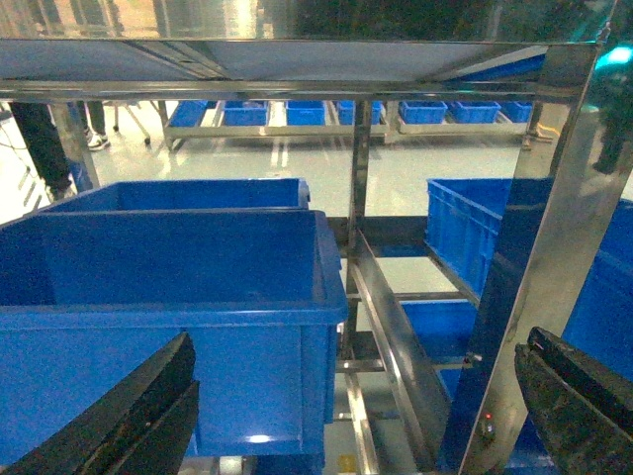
1. Compare the spot at (328, 400) with the spot at (518, 17): which one is closer to the camera?
(A) the spot at (328, 400)
(B) the spot at (518, 17)
(B) the spot at (518, 17)
2. Compare the spot at (253, 316) with the spot at (554, 448): which one is closer to the camera?
(A) the spot at (554, 448)
(B) the spot at (253, 316)
(A) the spot at (554, 448)
3. Compare the spot at (75, 372) with the spot at (418, 431): which one is closer to the camera?
(A) the spot at (418, 431)
(B) the spot at (75, 372)
(B) the spot at (75, 372)
